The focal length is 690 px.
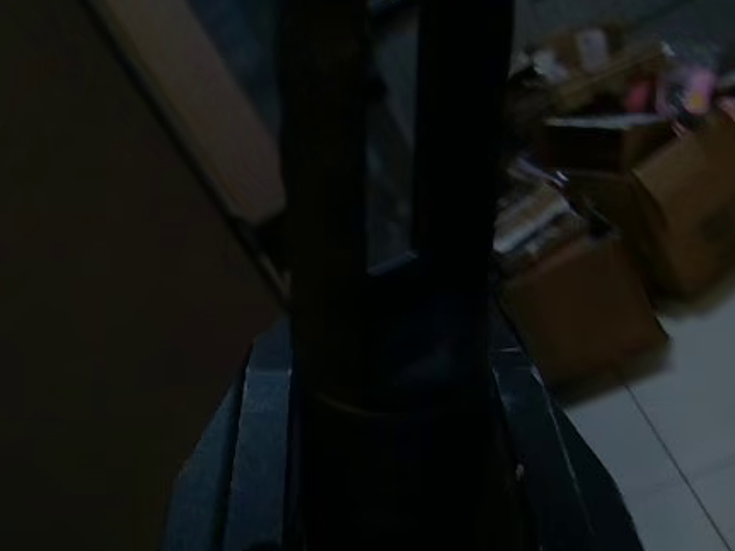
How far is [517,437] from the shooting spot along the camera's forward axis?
71 mm

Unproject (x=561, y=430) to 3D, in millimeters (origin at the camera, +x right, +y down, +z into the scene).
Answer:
(21, 17, 75)

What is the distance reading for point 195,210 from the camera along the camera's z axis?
455 millimetres

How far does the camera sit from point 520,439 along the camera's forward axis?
7.1 centimetres

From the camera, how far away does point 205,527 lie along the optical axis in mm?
65

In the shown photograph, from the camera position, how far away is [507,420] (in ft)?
0.236

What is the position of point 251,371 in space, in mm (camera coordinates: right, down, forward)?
(-13, 11, 77)

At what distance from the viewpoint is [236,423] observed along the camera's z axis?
0.073m

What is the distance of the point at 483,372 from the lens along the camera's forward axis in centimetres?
7.0

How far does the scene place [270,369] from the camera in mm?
77

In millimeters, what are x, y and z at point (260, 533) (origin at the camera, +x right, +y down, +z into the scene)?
(-10, 24, 65)

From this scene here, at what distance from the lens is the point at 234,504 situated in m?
0.067
